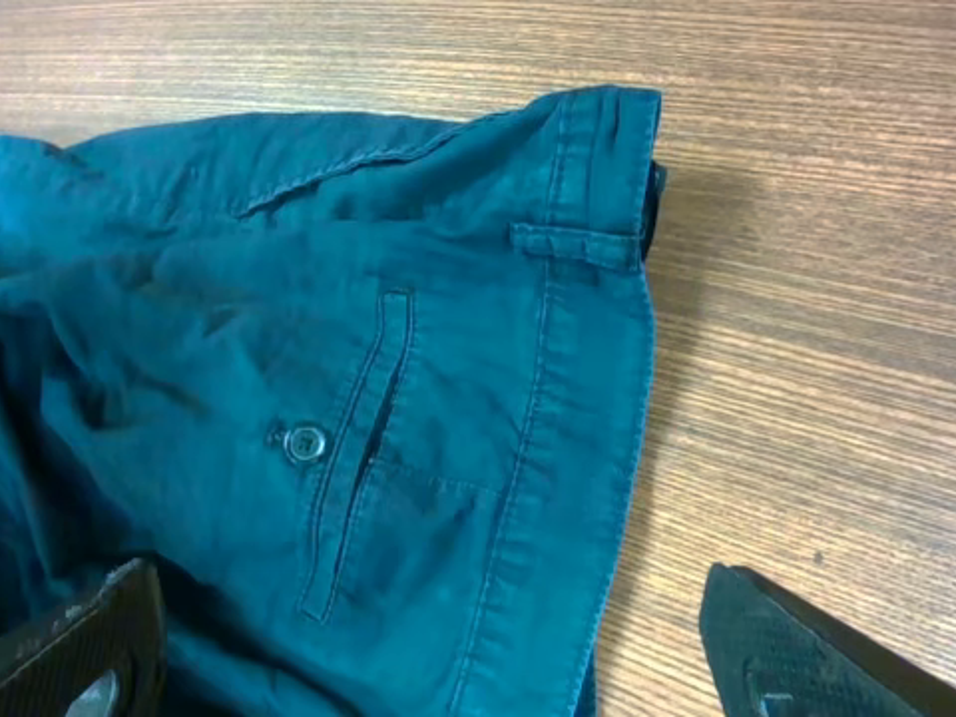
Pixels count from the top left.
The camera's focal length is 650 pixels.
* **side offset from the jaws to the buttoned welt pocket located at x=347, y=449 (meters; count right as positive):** -0.04
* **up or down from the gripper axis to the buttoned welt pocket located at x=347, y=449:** down
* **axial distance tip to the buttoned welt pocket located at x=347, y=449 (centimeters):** 13
